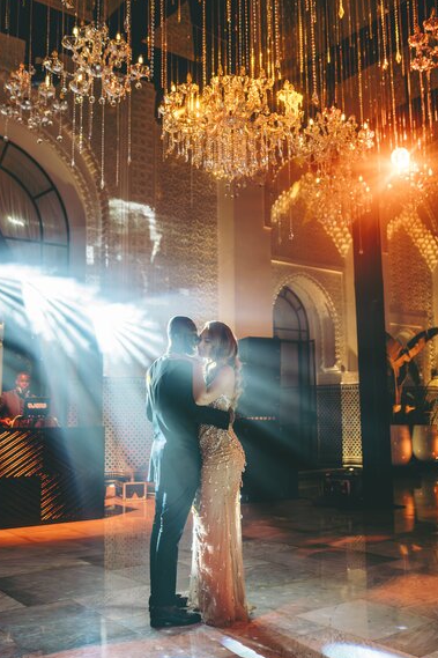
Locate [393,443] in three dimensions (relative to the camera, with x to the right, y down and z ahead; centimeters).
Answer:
(314, 206, 1101)

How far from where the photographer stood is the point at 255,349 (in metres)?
8.99

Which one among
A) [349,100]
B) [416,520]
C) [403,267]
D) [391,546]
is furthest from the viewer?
[403,267]

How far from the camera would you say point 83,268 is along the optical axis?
29.5 ft

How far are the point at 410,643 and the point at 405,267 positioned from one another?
11.6m

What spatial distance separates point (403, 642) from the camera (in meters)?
2.80

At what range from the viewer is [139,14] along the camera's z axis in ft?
26.2

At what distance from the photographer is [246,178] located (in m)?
10.8

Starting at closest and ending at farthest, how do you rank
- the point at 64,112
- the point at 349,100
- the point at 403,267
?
1. the point at 64,112
2. the point at 349,100
3. the point at 403,267

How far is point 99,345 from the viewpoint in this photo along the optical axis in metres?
8.92

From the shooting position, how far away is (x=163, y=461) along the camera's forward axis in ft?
10.2

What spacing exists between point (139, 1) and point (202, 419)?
6818mm

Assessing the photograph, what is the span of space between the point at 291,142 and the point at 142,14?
8.39ft

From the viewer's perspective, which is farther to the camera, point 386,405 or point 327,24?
point 327,24

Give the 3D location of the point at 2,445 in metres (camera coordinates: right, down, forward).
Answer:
(-2.22, 1.20, 6.26)

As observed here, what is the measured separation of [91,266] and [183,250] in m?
1.63

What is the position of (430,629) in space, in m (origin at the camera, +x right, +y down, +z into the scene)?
(1.03, 1.46, 2.97)

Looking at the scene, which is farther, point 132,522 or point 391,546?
point 132,522

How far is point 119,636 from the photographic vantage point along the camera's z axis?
2.90 m

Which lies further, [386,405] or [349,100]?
[349,100]

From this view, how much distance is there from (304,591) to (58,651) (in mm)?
1597

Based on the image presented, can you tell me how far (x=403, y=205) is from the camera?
1354 cm

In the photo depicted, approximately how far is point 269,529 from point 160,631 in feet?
10.4
